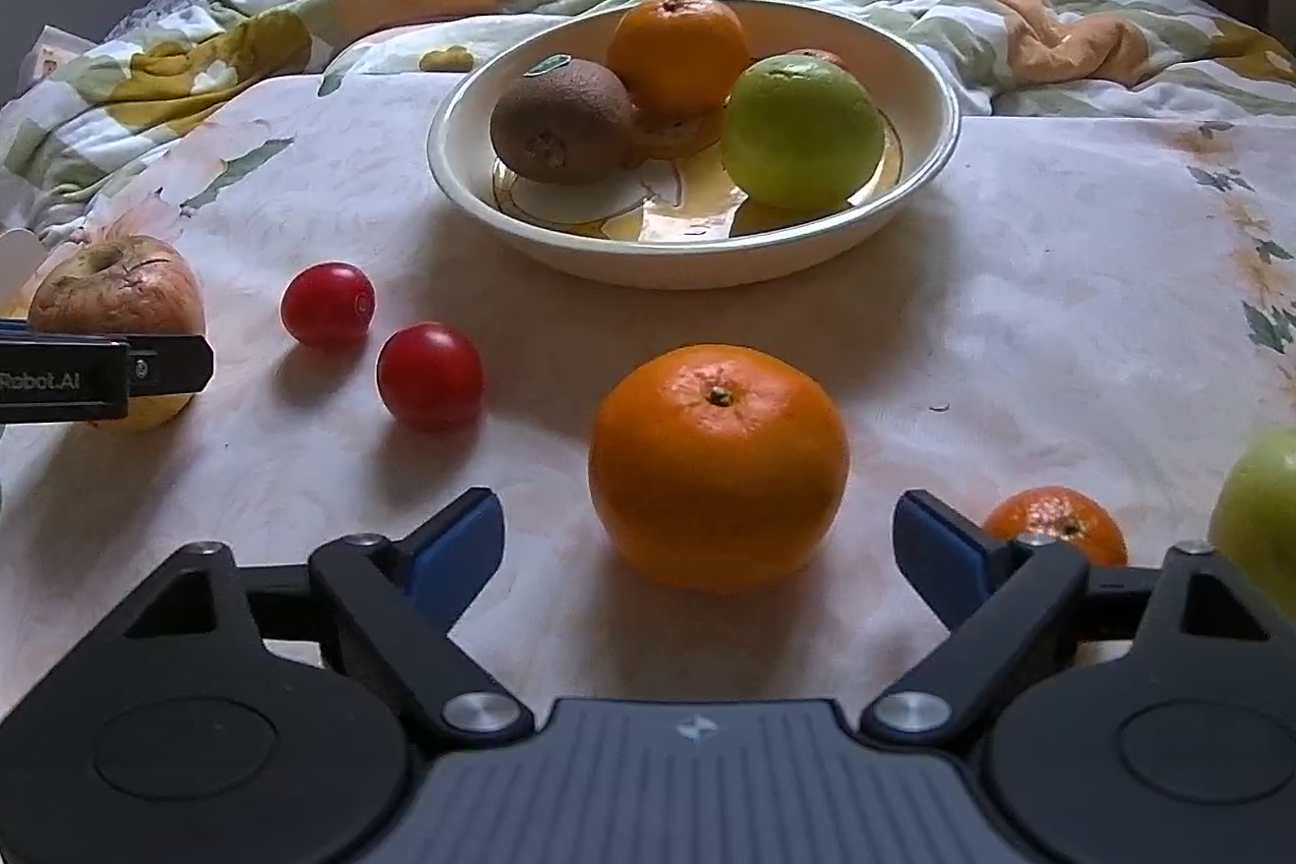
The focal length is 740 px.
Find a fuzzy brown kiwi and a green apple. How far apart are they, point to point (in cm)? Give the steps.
Fuzzy brown kiwi: pixel (560, 119), depth ≈ 24.3 cm
Green apple: pixel (802, 130), depth ≈ 22.3 cm
Difference across the image ≈ 8.0 cm
Depth difference = 24.3 - 22.3 = 2.0 cm
Total distance = √(difference across the image² + depth difference²) = √(8.0² + 2.0²) = 8.2 cm
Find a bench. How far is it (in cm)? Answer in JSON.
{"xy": [1077, 271], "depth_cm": 22.9}
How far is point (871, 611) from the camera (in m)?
0.15
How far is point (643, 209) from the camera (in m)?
0.26
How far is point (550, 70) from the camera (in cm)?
25.0
